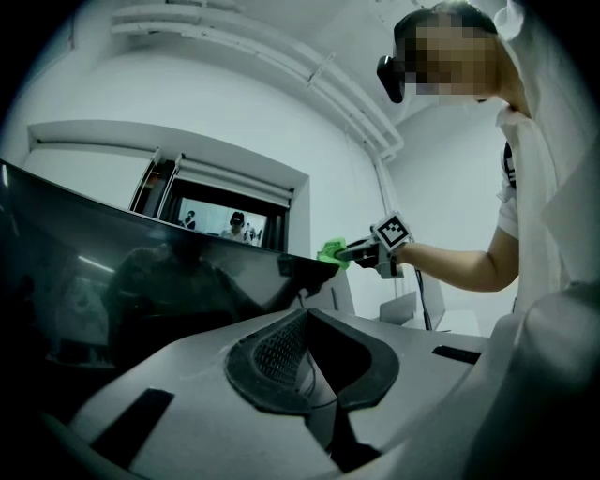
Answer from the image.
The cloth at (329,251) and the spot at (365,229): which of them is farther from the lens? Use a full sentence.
Between the cloth at (329,251) and the spot at (365,229), the greater distance from the camera belongs to the spot at (365,229).
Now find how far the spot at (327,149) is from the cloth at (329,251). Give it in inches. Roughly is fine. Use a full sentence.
A straight line from the cloth at (329,251) to the spot at (327,149) would be 40 inches long.
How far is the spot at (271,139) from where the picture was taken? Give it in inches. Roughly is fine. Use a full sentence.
In camera coordinates, the spot at (271,139) has a depth of 28 inches.
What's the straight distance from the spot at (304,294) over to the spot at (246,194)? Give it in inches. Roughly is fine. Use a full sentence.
Between the spot at (304,294) and the spot at (246,194), the distance is 29 inches.
